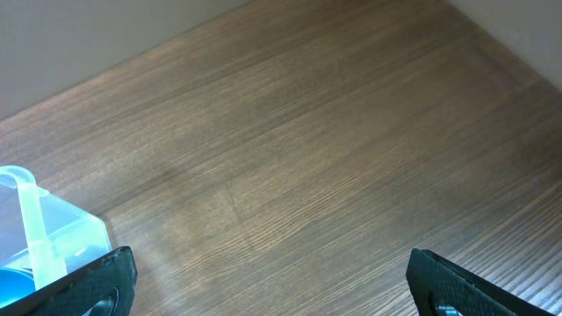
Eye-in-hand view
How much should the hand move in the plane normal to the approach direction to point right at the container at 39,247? left 19.3 cm, then down 8.9 cm
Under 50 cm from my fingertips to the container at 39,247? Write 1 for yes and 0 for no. 1
